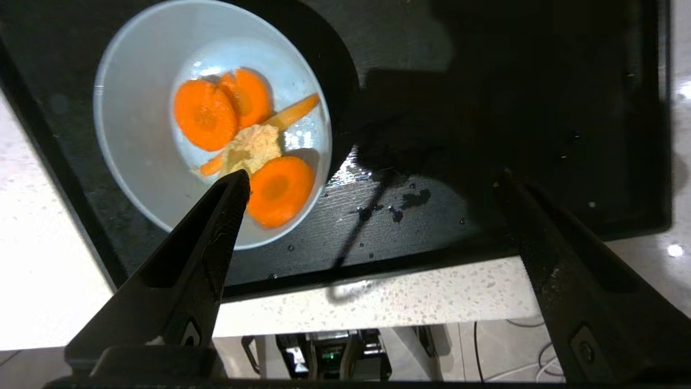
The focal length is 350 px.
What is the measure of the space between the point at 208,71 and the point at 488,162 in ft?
0.581

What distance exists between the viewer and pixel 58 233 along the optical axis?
274 mm

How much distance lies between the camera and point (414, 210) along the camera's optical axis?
0.738 feet

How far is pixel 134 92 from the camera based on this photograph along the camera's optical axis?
20.1cm

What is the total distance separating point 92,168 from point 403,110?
0.728 feet

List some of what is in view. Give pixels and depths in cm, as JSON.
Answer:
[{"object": "scraps", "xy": [243, 138], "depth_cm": 21.2}, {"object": "dish", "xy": [140, 134], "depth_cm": 21.1}]

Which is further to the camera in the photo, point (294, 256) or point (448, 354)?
point (448, 354)

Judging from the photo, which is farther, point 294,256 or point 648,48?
point 294,256

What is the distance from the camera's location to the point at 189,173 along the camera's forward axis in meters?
0.230

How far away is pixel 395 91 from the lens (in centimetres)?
20.4

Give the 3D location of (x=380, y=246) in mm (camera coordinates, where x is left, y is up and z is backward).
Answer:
(-22, -34, -236)

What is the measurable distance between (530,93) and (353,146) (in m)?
0.105

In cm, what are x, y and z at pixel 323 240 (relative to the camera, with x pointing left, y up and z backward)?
(1.7, -3.1, -24.1)

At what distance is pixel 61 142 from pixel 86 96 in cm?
4.1

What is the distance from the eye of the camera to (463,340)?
127.4cm

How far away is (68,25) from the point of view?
216 millimetres

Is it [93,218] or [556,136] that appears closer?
[556,136]

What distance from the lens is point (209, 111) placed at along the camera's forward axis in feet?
0.675
